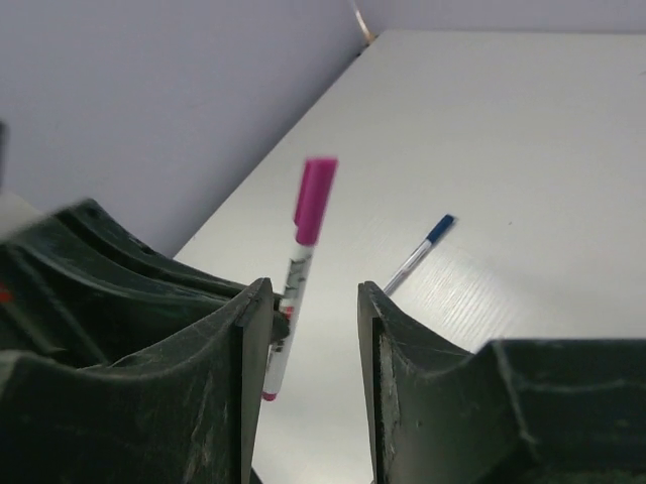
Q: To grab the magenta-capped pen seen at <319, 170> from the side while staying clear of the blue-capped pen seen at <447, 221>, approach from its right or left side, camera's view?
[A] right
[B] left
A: [B] left
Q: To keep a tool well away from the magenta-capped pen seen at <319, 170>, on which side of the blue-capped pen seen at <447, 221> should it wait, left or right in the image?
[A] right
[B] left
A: [A] right
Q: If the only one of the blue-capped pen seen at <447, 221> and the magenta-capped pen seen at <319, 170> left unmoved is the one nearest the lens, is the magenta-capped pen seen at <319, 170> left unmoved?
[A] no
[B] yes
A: [B] yes
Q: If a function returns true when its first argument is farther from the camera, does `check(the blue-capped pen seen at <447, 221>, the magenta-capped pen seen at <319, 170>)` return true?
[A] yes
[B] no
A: [A] yes
